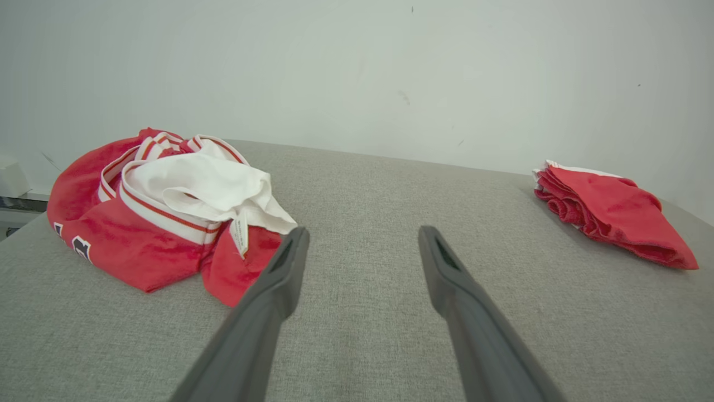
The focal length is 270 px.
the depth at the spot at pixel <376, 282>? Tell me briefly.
The spot at pixel <376, 282> sits 22.3cm from the camera.
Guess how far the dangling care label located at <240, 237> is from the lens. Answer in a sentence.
The camera sees the dangling care label located at <240, 237> at a depth of 17.8cm.
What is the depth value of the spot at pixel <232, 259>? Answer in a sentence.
The distance between the camera and the spot at pixel <232, 259> comes out to 18.7cm.
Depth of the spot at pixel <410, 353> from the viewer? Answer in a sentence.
The spot at pixel <410, 353> lies at roughly 18.3cm from the camera.
